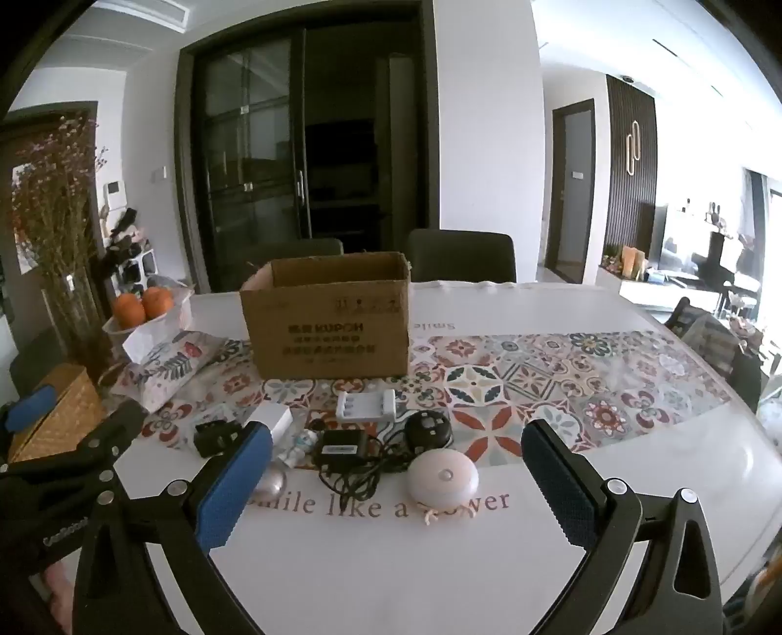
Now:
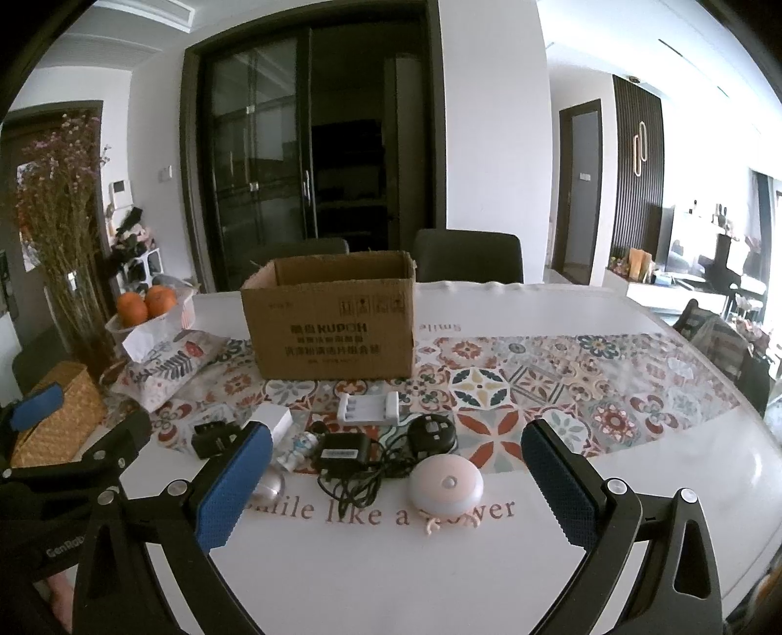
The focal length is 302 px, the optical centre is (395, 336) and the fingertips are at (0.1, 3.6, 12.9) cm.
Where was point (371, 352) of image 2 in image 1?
[367, 352]
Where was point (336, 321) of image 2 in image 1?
[333, 321]
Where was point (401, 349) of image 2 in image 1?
[397, 348]
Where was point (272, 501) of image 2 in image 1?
[275, 497]
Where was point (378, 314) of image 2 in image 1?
[374, 314]
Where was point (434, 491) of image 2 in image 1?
[432, 484]
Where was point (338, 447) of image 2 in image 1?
[338, 443]
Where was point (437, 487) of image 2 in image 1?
[434, 480]
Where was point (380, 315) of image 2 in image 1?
[375, 315]
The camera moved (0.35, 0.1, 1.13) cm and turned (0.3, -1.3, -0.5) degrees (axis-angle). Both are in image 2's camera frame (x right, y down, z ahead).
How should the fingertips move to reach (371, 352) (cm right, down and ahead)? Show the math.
In image 1: (367, 352)
Lens distortion: small
With the camera's turn undone = (367, 352) rotated by (-0.3, 1.3, 0.5) degrees = (374, 353)
Parallax in x = 374 - 371 = 3 px, too small to triangulate
Depth ~ 39.5 cm
Right of the camera = (x - centre x) * depth / focal length = (371 - 395) * 39.5 / 302 = -3.1 cm
Down from the camera = (y - centre y) * depth / focal length = (352 - 336) * 39.5 / 302 = 2.1 cm
Offset = (right, down, depth) - fingertips = (-3.1, 2.1, 39.5) - (0.1, 3.6, 12.9) = (-3.2, -1.5, 26.6) cm
Would the fingertips close on that exact spot? no
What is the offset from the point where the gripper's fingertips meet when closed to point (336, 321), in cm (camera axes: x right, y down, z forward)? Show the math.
In image 1: (333, 321)
Lens distortion: small
With the camera's turn undone = (333, 321) rotated by (-0.3, 1.3, 0.5) degrees = (340, 322)
Parallax in x = 340 - 336 = 4 px, too small to triangulate
Depth ~ 37.1 cm
Right of the camera ~ -7.4 cm
Down from the camera ~ -1.9 cm
Offset = (right, down, depth) - fingertips = (-7.4, -1.9, 37.1) - (0.1, 3.6, 12.9) = (-7.5, -5.5, 24.2) cm
Would the fingertips close on that exact spot? no
